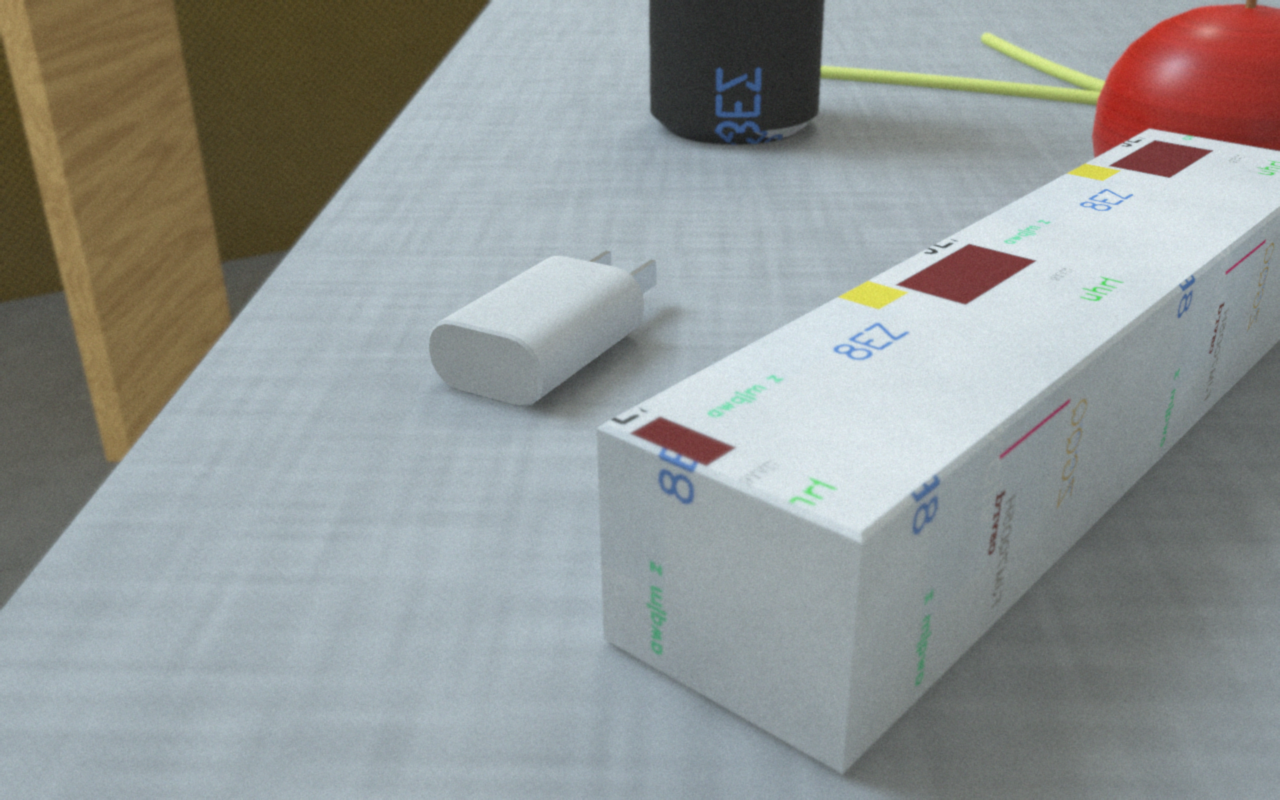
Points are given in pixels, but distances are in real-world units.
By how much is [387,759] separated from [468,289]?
16.5 centimetres

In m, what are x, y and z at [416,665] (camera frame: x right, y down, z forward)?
(-0.033, 0.040, 0.186)

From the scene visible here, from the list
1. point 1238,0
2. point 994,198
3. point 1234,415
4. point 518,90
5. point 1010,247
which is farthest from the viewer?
point 1238,0

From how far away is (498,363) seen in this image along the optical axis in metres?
0.26

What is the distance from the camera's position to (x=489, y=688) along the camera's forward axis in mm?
182

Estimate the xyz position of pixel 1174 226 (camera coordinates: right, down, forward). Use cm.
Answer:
(10.2, -3.3, 23.9)

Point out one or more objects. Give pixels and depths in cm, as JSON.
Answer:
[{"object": "plug", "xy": [539, 327], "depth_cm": 25.6}]

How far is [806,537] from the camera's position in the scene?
15.3cm

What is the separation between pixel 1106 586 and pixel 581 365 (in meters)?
0.12

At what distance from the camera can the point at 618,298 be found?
0.28 meters

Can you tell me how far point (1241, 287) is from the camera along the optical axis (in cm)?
24.2

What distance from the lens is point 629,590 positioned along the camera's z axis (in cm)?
18.1

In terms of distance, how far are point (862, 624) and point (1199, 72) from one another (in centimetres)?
21.1

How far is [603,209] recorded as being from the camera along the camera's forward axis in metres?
0.37

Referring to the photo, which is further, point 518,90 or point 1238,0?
point 1238,0

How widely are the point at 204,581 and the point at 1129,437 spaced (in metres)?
0.16

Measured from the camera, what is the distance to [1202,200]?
9.92 inches

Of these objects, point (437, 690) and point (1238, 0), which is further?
point (1238, 0)
